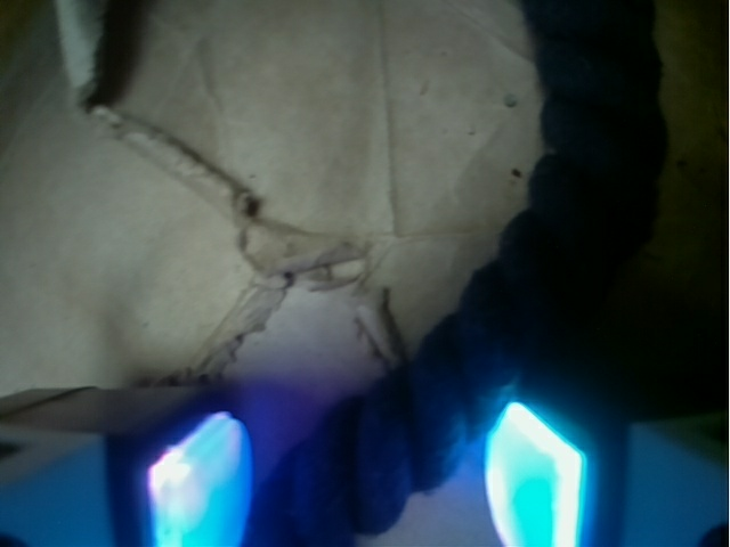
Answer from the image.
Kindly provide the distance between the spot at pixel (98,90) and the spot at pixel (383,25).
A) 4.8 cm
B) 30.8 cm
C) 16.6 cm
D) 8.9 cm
A
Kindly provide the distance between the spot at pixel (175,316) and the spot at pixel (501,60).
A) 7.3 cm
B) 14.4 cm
A
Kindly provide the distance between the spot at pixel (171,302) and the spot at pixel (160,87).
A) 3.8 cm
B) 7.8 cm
A
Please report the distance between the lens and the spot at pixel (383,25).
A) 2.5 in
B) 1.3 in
A
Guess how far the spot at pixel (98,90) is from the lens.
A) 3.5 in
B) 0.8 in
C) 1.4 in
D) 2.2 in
D
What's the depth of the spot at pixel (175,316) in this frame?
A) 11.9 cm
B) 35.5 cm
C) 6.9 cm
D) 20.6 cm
C
